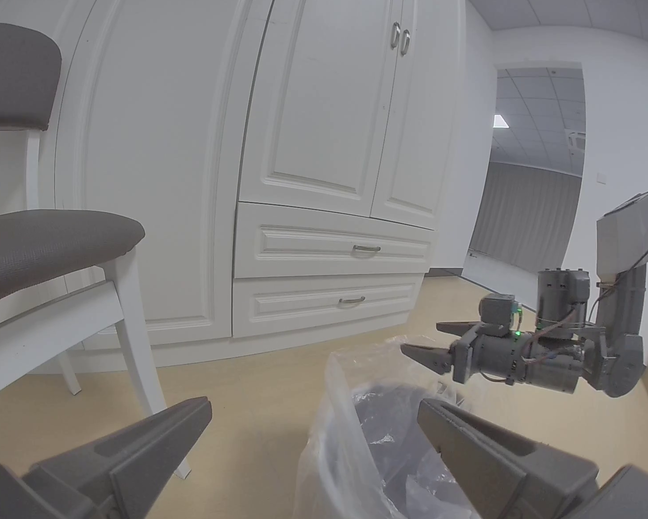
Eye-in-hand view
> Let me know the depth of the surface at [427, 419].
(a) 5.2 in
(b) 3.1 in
(b)
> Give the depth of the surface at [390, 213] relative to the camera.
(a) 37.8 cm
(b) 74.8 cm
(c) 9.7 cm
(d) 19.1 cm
(b)
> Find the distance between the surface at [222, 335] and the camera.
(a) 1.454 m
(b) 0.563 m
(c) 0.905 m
(b)
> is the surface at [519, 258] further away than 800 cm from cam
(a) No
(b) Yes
(a)
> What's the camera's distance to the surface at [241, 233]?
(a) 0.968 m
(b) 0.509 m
(b)
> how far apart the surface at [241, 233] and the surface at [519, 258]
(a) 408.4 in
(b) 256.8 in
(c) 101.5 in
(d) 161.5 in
(b)
